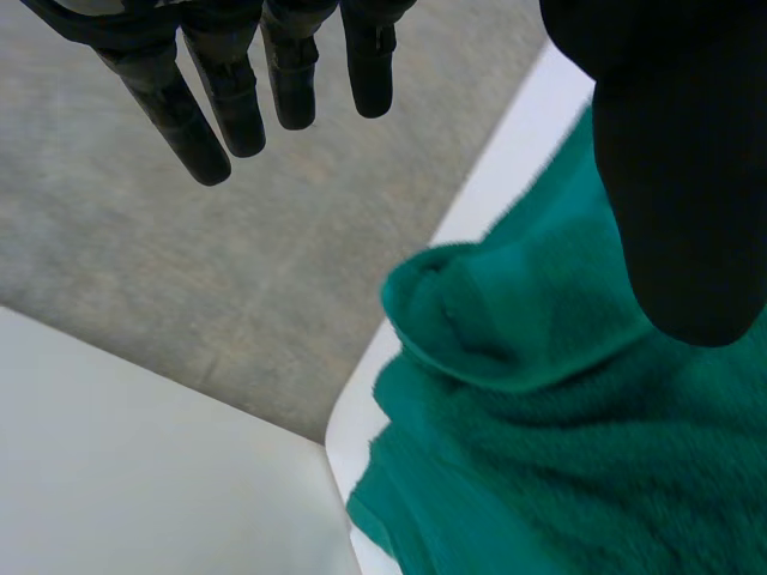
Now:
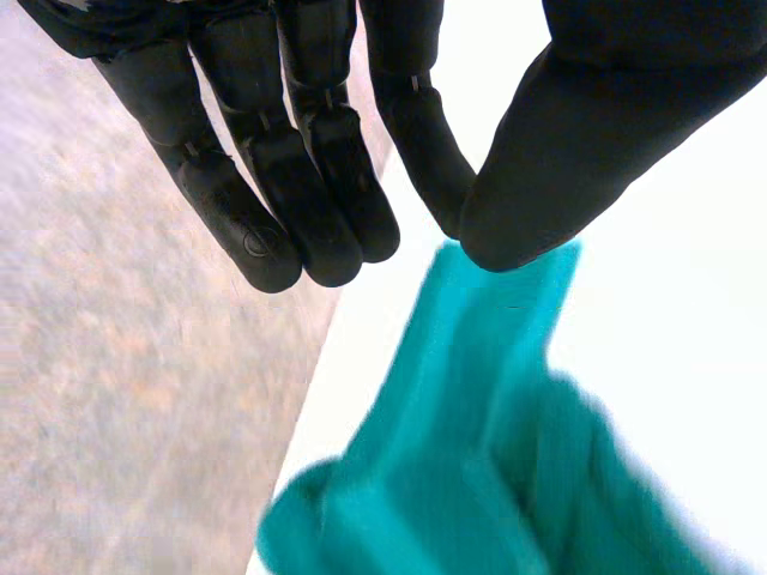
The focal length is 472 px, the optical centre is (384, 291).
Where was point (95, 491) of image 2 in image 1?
[254, 241]
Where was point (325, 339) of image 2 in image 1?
[480, 153]
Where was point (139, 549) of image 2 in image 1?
[283, 300]
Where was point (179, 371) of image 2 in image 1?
[335, 151]
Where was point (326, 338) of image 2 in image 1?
[482, 152]
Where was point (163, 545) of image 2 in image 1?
[302, 304]
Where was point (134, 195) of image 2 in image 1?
out of view
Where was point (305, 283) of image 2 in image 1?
[471, 87]
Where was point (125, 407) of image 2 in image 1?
[285, 173]
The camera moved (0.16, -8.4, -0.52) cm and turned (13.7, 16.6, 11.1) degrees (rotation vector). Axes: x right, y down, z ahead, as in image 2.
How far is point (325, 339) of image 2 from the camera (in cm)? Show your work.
In image 1: (480, 153)
Lens distortion: small
Corrected for the turn = (480, 153) rotated by (-13.7, -16.6, -11.1) degrees = (325, 268)
Parallax in y = 268 - 339 = -71 px
Pixels from centre = 268 - 291 = -23 px
Depth = (focal length * move down - pixels from centre * move ahead) / parallax = (472 * (-8.4) - (-23) * (-0.52)) / (-71) = (-3964.8 - 11.96) / (-71) = -3976.76 / (-71) = 56.0 cm
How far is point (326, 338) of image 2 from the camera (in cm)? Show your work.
In image 1: (482, 152)
Lens distortion: small
Corrected for the turn = (482, 152) rotated by (-13.7, -16.6, -11.1) degrees = (326, 267)
Parallax in y = 267 - 338 = -71 px
Pixels from centre = 267 - 291 = -24 px
Depth = (focal length * move down - pixels from centre * move ahead) / parallax = (472 * (-8.4) - (-24) * (-0.52)) / (-71) = (-3964.8 - 12.48) / (-71) = -3977.28 / (-71) = 56.0 cm
